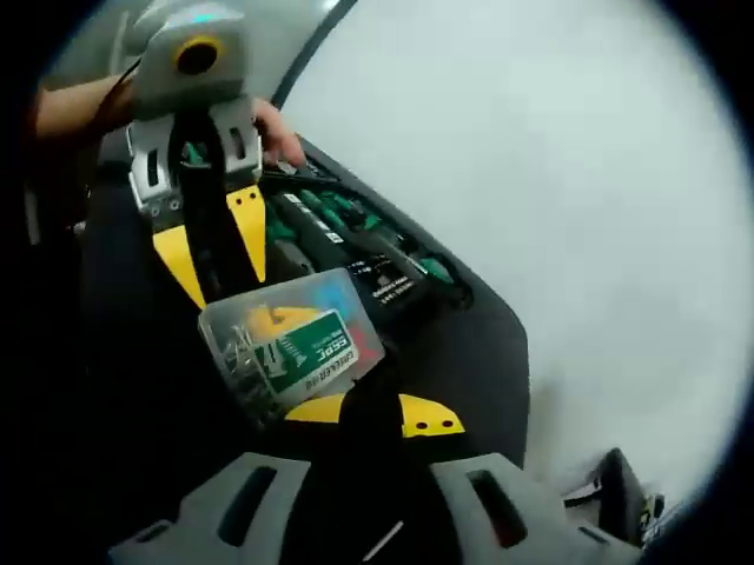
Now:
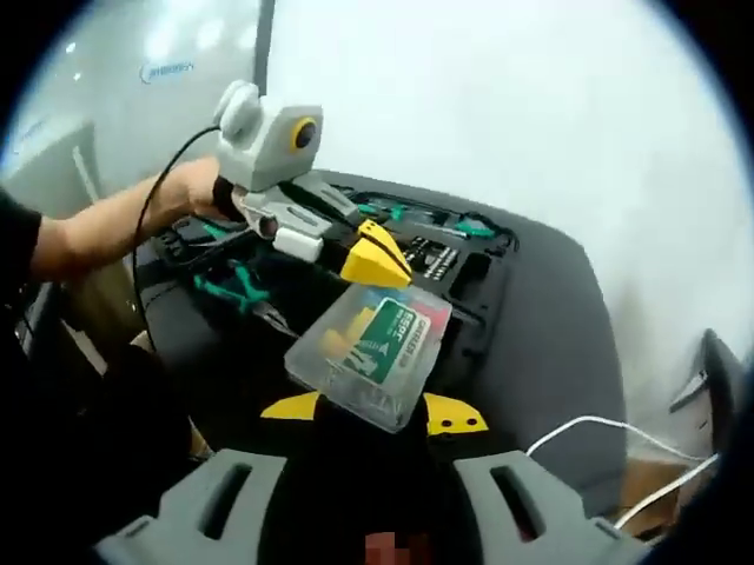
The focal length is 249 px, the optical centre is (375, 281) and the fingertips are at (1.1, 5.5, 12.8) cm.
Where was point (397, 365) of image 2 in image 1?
[303, 384]
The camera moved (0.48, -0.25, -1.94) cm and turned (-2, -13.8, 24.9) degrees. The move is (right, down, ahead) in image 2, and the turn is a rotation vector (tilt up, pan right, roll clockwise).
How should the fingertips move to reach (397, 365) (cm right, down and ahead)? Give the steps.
In image 1: (303, 384)
Lens distortion: too large to triangulate
Depth ~ 14.0 cm
Right of the camera ~ 1.3 cm
Down from the camera ~ 4.9 cm
Offset = (right, down, depth) - fingertips = (1.3, 4.9, 14.0) - (1.1, 5.5, 12.8) = (0.2, -0.6, 1.2) cm
Between the fingers? maybe
